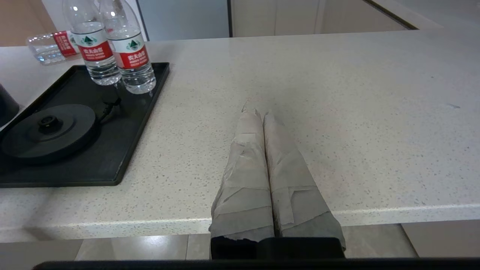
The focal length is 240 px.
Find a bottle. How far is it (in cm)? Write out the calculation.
Pixel: (119, 18)
Opposite edges: (112, 49), (143, 40)
Apparent size = √((143 − 112)² + (49 − 40)²) = 32 px
True size ≈ 6.0 cm
Distance = focal length × true size ÷ apparent size = 240 × 6.0 ÷ 32 = 45.0 cm
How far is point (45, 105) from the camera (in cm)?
48.0
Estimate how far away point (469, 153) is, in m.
0.338
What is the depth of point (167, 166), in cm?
35.5
